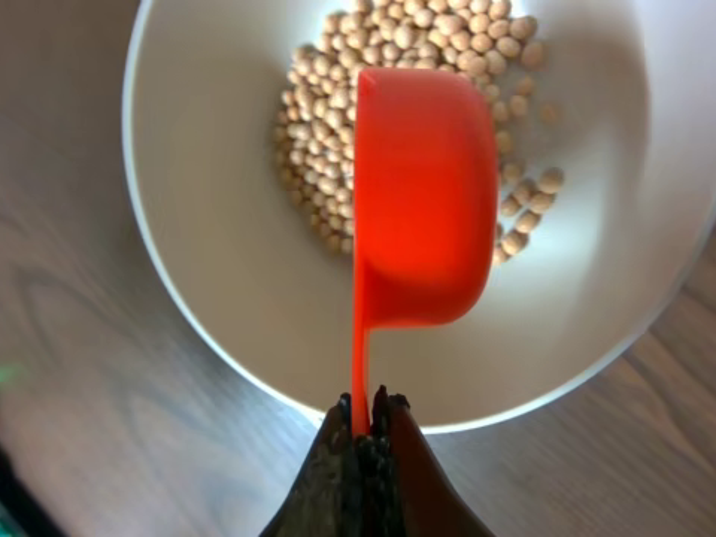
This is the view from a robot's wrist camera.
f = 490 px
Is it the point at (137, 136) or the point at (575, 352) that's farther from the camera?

the point at (137, 136)

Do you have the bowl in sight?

yes

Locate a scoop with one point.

(425, 196)

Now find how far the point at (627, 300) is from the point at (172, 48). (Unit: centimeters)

~15.3 cm

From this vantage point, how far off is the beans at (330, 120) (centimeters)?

~18.8 cm

